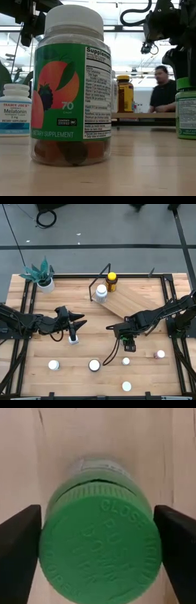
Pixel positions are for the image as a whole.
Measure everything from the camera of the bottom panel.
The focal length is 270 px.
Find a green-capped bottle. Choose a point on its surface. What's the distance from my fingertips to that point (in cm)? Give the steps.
Where the fingertips would meet: at (101, 514), depth ~ 10.9 cm
Green-capped bottle: at (100, 554), depth ~ 9.0 cm
Forward = object depth - fingertip depth = 9.0 - 10.9 = -1.9 cm
Right of the fingertips ~ -0.2 cm
Down from the fingertips ~ 1.0 cm
Straight-line distance = sqrt(forward**2 + right**2 + down**2) = sqrt((-1.9)**2 + (-0.2)**2 + 1.0**2) = 2.2 cm
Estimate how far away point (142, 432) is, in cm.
17.6
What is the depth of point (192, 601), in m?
0.08
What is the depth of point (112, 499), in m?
0.09
